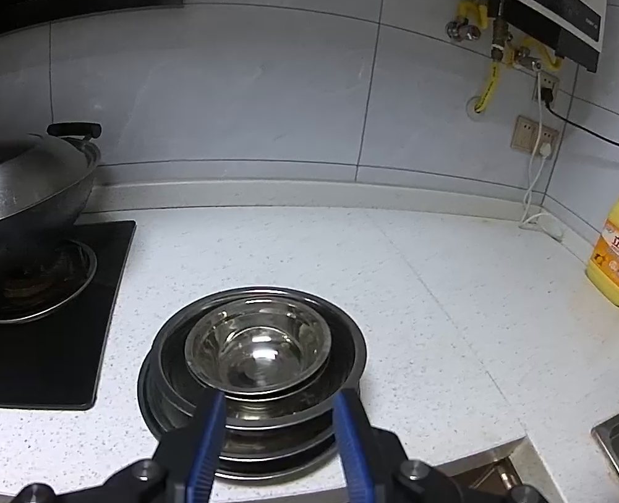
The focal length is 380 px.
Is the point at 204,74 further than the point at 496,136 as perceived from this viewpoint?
No

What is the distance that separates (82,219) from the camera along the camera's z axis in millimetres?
602

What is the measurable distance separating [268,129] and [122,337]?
450 mm

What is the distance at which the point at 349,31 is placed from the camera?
0.603m

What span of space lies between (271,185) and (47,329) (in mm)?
469

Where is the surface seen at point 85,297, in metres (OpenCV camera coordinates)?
(-0.281, 0.052, 0.416)

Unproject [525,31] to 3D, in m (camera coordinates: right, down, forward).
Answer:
(0.389, -0.405, 0.516)

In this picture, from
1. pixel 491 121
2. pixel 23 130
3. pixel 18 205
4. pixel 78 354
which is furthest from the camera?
pixel 491 121

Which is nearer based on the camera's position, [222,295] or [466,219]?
[222,295]

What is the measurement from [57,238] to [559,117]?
3.322 feet

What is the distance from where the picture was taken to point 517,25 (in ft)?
1.669

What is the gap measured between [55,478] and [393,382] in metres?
0.338

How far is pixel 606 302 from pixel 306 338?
0.690 meters

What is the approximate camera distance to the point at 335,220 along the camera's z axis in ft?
2.299

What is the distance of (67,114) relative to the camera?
0.544 m

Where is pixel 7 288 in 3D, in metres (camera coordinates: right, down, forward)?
(-0.389, 0.035, 0.377)

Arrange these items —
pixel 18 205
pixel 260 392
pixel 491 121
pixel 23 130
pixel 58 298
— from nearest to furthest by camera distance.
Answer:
pixel 260 392, pixel 18 205, pixel 58 298, pixel 23 130, pixel 491 121

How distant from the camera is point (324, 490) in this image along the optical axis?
0.260 m

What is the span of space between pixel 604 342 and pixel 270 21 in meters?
0.781

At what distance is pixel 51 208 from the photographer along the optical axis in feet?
1.083

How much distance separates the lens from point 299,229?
0.649m

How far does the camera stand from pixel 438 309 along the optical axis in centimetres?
50.1

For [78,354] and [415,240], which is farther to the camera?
[415,240]
